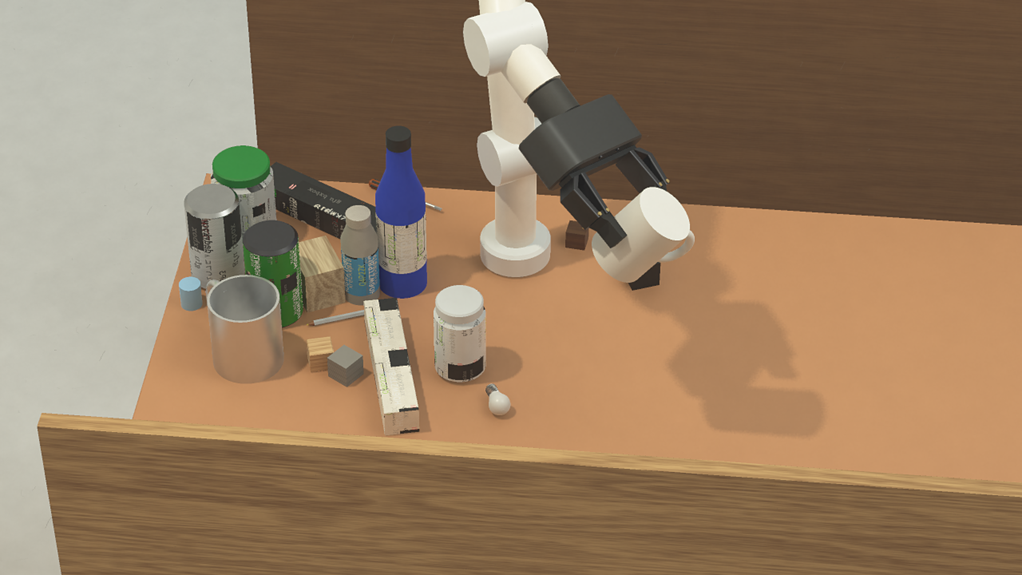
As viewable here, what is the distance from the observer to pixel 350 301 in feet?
10.10

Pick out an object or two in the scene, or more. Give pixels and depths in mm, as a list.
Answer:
- cube [576,236]: 3146 mm
- block [345,366]: 2951 mm

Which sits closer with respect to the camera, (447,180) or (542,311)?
(542,311)

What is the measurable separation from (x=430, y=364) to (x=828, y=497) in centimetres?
66.0

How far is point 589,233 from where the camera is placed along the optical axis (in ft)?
10.44

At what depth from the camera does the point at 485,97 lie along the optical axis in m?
3.60

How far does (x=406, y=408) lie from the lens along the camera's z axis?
2.89m

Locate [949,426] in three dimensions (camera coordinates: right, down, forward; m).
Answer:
(0.508, 0.160, 2.923)

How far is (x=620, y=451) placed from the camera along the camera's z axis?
9.476 ft

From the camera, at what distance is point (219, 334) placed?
2932mm

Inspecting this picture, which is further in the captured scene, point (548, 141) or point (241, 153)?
point (241, 153)

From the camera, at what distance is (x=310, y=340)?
298.6cm

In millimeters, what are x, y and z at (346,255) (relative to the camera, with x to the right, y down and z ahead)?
(-198, -39, 3032)

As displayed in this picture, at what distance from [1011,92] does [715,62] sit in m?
0.41

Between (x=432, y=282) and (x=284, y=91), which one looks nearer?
(x=432, y=282)

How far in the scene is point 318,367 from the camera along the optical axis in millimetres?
2983

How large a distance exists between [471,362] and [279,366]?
23.1cm

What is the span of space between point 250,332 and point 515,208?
0.37 m
